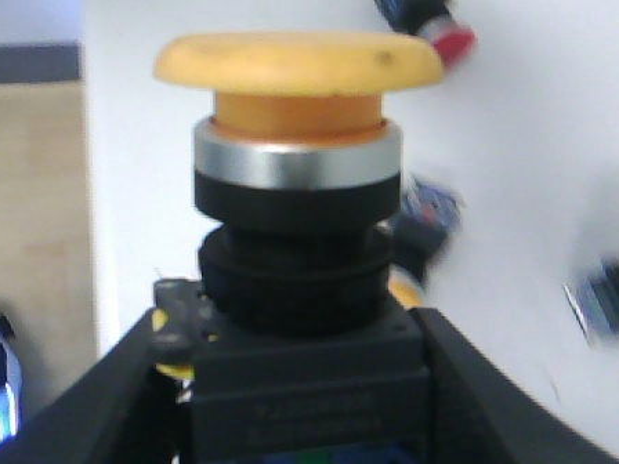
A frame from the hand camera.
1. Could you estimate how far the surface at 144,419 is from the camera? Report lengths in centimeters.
7.9 centimeters.
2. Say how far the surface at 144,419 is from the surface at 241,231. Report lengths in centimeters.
2.8 centimeters.
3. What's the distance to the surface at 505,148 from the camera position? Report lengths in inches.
16.9 inches.
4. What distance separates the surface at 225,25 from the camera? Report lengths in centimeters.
42.1 centimeters.
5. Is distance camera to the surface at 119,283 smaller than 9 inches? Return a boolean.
False
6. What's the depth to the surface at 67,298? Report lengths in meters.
1.094 meters.
